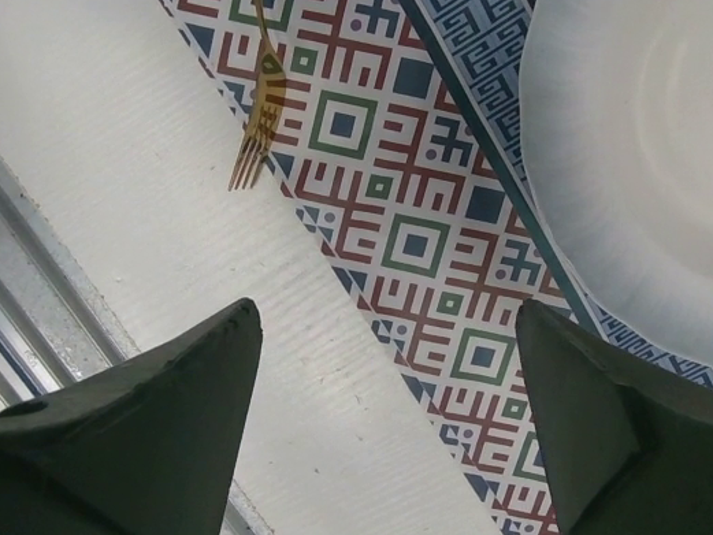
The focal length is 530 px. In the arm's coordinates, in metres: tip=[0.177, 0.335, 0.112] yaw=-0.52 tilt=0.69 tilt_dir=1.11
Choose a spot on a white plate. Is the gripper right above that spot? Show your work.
White plate: pixel (676, 67)
Spot straight below the gripper: (401, 246)
Gap right in the image: about 0.109 m
Gap up in the image: about 0.075 m
Image right, in the arm's axes = (cos(yaw), sin(yaw)) = (cos(-0.52), sin(-0.52)) = (0.868, -0.497)
Image up, in the arm's axes = (-sin(yaw), cos(yaw)) = (0.497, 0.868)
Move = gap right * image right + gap up * image up = 0.109 * (0.868, -0.497) + 0.075 * (0.497, 0.868) = (0.132, 0.011) m
New position = tip + move = (0.177, 0.335) + (0.132, 0.011) = (0.309, 0.346) m
Distance to move = sqrt(0.132^2 + 0.011^2) = 0.132 m
Lined up (within 0.02 m)? 0.132 >= 0.02, so no
